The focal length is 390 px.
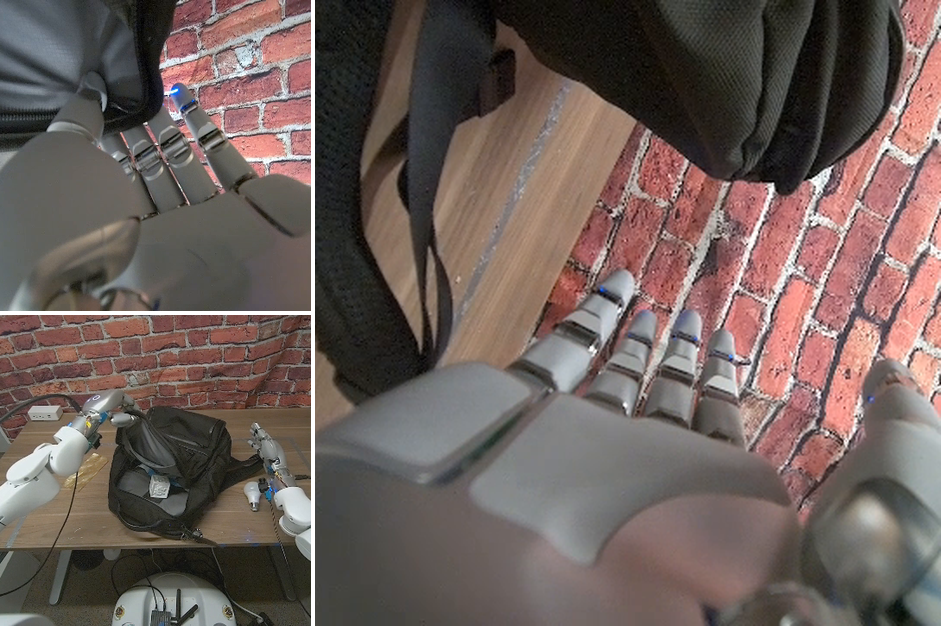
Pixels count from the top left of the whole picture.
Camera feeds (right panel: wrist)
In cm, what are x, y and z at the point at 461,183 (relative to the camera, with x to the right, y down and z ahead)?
(-10.1, -7.7, 28.4)

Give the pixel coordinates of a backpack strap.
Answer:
(321,226)

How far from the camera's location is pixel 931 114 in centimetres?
53.3

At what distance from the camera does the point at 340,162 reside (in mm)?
168

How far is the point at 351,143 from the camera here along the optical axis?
170mm

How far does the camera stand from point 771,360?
0.567m

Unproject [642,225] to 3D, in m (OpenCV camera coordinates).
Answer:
(0.027, -0.121, 0.593)

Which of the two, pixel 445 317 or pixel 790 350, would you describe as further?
pixel 790 350

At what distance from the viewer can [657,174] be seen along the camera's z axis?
581 millimetres

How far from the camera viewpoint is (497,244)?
14.77 inches

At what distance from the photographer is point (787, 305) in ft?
1.883

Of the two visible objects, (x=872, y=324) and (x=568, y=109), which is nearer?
(x=568, y=109)

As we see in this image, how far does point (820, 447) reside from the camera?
1.912 ft

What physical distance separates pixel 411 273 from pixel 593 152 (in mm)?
264

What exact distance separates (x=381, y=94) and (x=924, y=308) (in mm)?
707

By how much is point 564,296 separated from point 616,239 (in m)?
0.111

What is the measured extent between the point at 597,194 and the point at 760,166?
39.5cm

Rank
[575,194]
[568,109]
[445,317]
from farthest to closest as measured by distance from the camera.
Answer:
[575,194] > [568,109] > [445,317]
